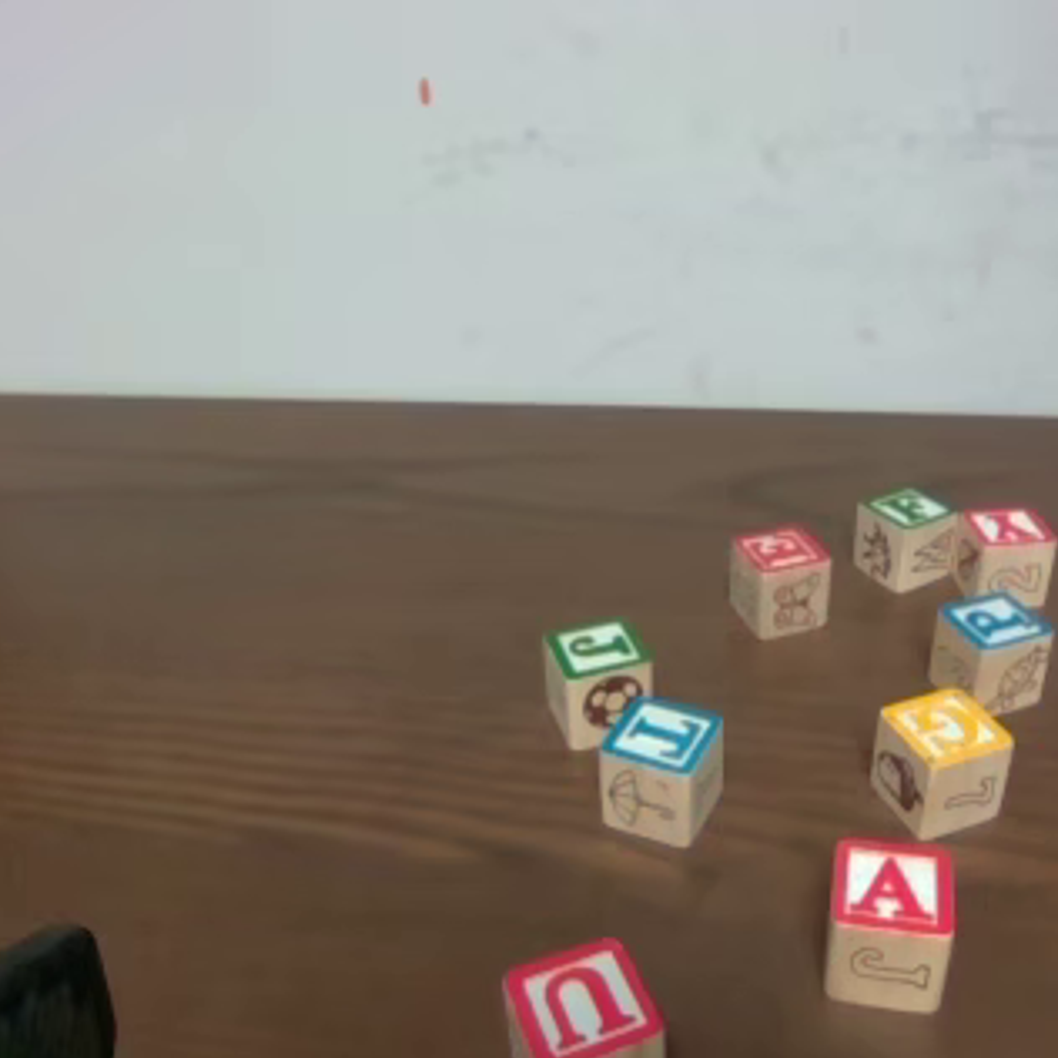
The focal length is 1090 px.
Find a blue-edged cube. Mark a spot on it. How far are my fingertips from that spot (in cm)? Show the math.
Where the fingertips would meet: at (611, 989), depth: about 9.5 cm
Blue-edged cube: at (664, 758), depth: about 32.3 cm
Ahead = object depth - fingertip depth = 32.3 - 9.5 = 22.8 cm
Right of the fingertips: about 1.3 cm
Down from the fingertips: about 1.2 cm
Distance = sqrt(ahead^2 + right^2 + down^2) = sqrt(22.8^2 + 1.3^2 + 1.2^2) = 22.9 cm
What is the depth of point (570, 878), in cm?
32.5
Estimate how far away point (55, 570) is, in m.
0.487
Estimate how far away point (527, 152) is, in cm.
55.8
